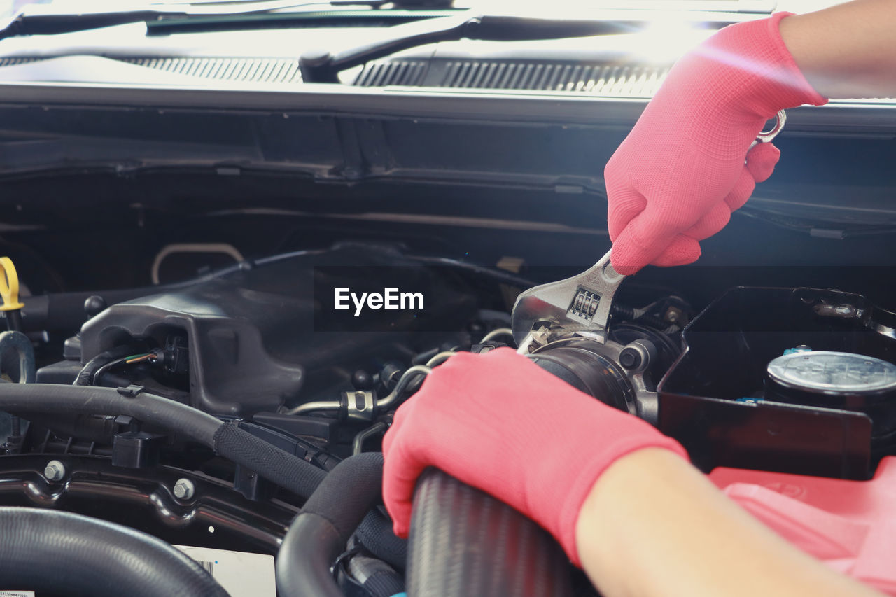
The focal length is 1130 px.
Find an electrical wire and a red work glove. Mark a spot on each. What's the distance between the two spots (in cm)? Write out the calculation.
Electrical wire: pixel (124, 362), depth ≈ 104.4 cm
Red work glove: pixel (509, 439), depth ≈ 70.6 cm
Gap across the image ≈ 34.0 cm
Depth gap = 104.4 - 70.6 = 33.8 cm
Straight-line distance = sqrt(gap across the image^2 + depth gap^2) = sqrt(34.0^2 + 33.8^2) = 47.9 cm
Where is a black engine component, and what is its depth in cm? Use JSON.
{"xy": [271, 327], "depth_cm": 109.1}
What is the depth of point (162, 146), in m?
1.164
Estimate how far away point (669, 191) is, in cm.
91.3
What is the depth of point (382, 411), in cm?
103.1
